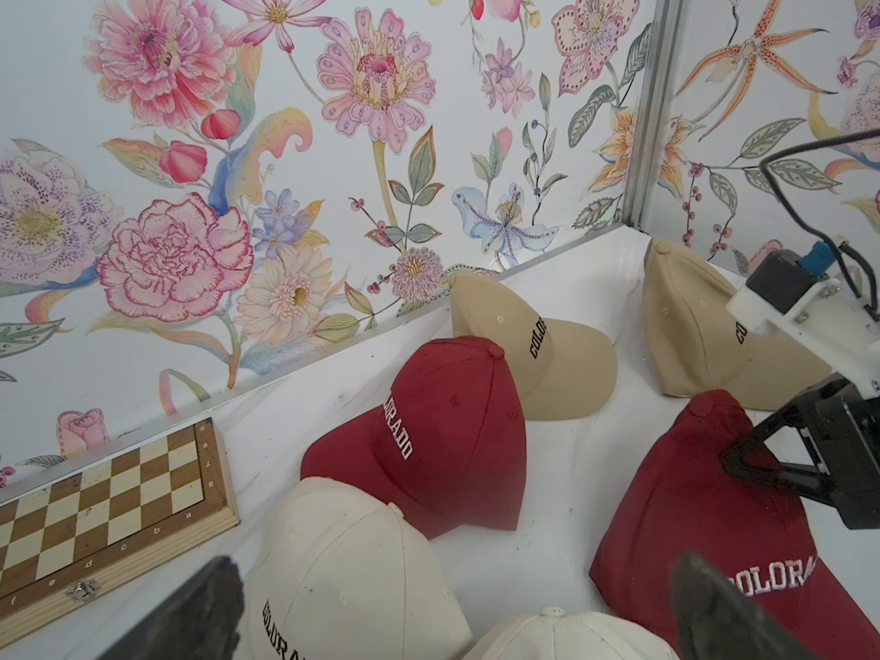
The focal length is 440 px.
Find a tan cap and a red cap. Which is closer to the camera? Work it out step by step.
Tan cap: at (562, 357), depth ≈ 52.9 cm
Red cap: at (431, 452), depth ≈ 37.8 cm
Depths: 37.8 < 52.9
Answer: red cap
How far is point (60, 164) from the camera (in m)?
0.395
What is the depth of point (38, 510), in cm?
39.8
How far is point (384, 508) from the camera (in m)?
0.325
